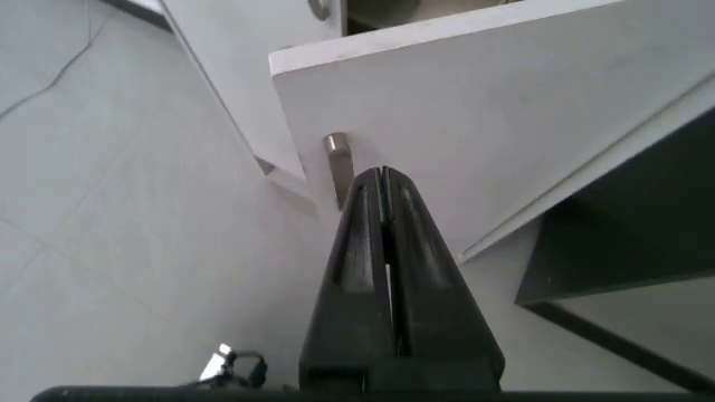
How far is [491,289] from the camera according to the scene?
3.001 ft

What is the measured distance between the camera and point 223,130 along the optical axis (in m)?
1.04

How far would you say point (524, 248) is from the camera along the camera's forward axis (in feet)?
3.08

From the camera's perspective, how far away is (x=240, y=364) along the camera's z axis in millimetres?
861

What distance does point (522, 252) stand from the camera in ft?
3.07

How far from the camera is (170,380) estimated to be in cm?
84.6

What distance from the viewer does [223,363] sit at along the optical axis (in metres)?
0.85

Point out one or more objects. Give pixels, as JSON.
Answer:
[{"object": "open door", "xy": [504, 112]}]

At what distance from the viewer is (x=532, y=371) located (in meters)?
0.86
